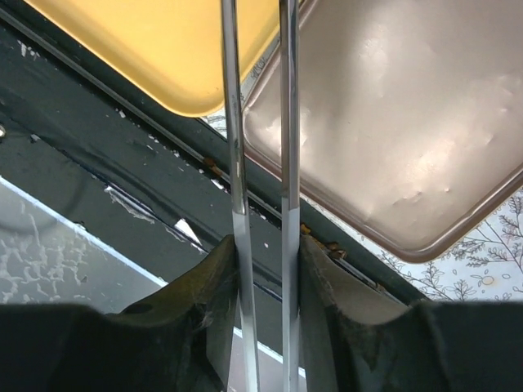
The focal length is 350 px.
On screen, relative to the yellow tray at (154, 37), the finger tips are lower.
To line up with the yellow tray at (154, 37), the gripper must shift left.
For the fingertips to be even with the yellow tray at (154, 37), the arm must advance 15.2 centimeters.
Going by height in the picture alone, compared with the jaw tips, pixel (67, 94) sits higher.
